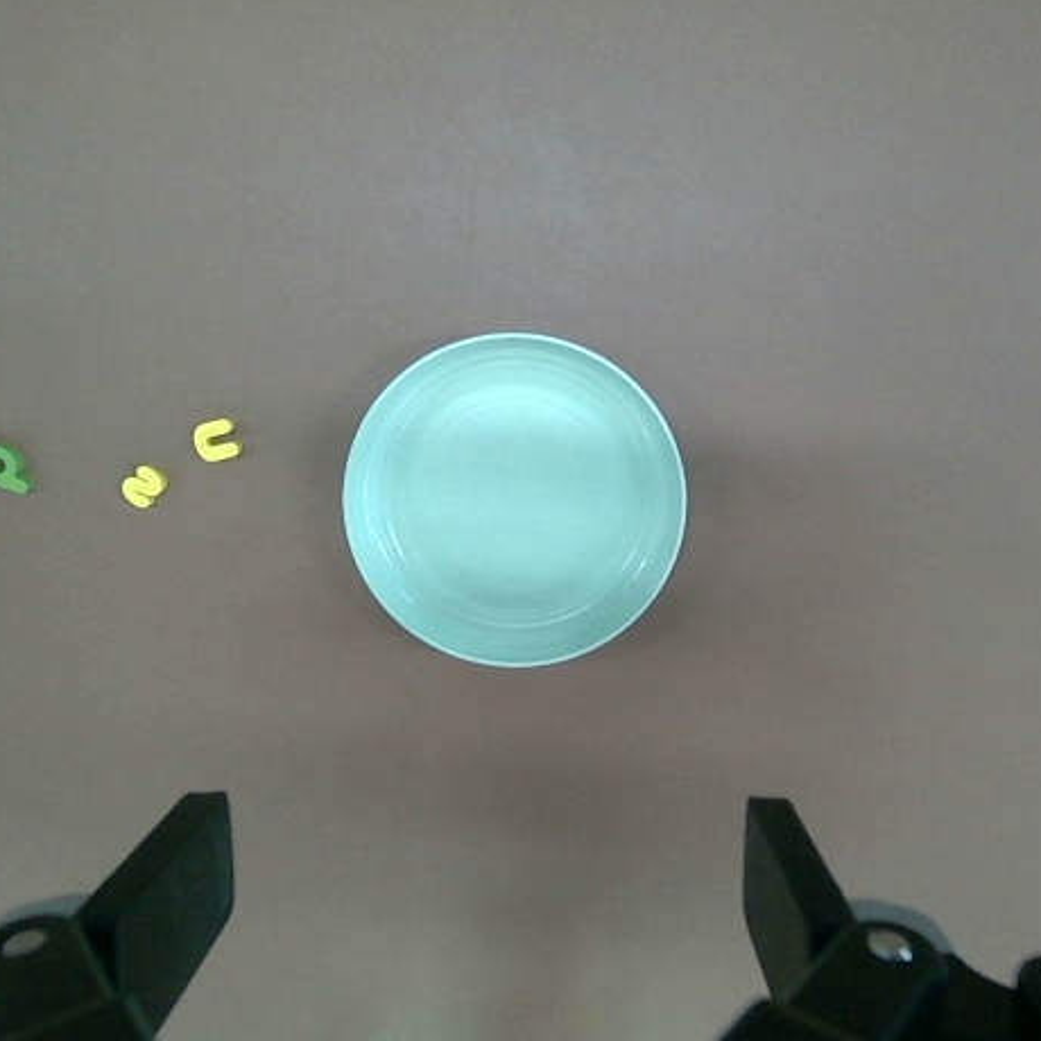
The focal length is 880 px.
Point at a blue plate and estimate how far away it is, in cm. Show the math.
Location: (517, 476)
Opposite edges: (345, 500), (684, 500)
Size in the image = 684 − 345 = 339 px
Actual size ≈ 19.7 cm
Depth = focal length × actual size / size in the image = 880 × 19.7 / 339 = 51.1 cm
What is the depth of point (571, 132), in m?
0.49
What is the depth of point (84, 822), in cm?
58.6
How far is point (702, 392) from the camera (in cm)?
51.6
